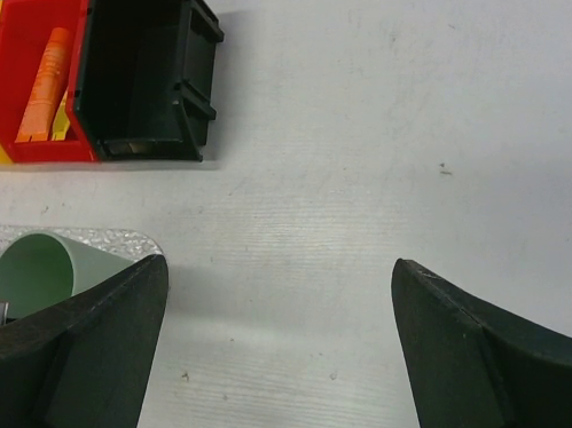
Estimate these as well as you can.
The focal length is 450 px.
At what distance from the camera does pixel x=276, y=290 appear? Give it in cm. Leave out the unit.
42.8

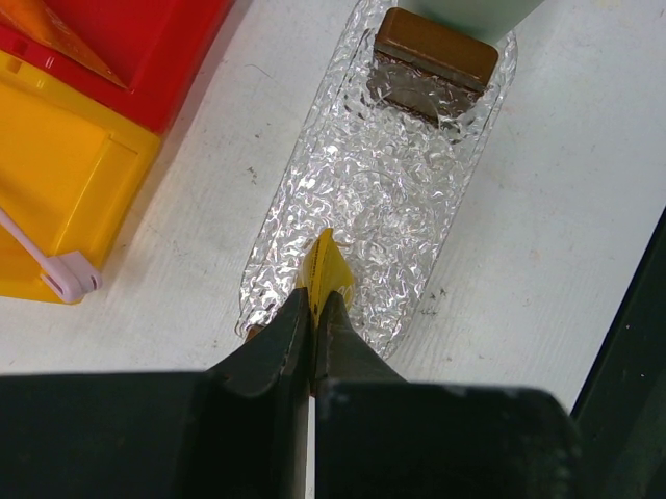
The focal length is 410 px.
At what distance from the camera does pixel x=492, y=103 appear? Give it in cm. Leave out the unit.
27.4

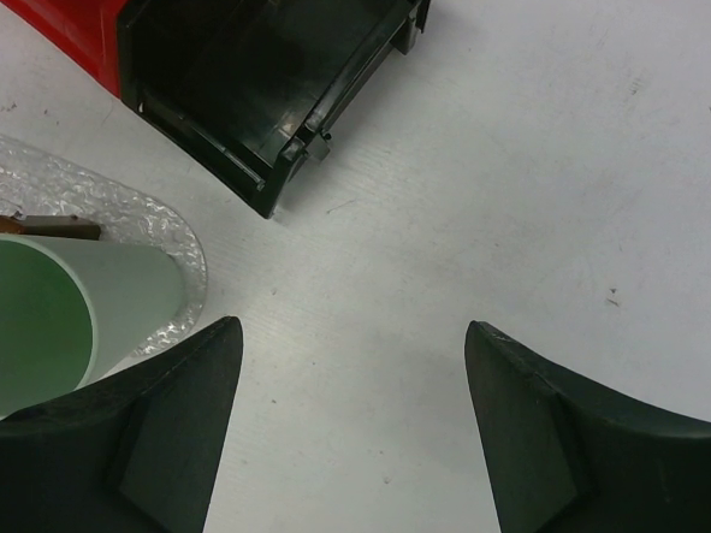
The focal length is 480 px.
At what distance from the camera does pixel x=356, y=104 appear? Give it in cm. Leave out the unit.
32.4

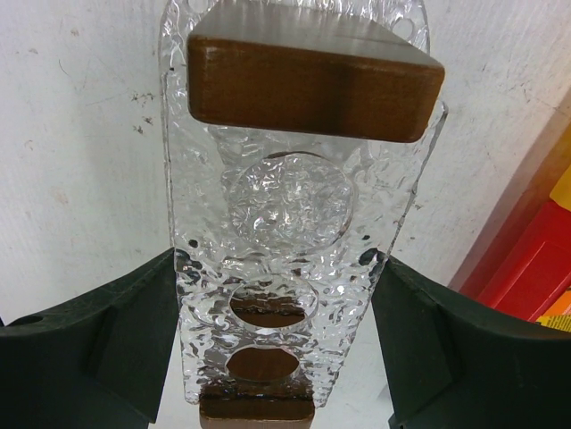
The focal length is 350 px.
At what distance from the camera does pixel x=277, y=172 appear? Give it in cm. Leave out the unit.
9.9

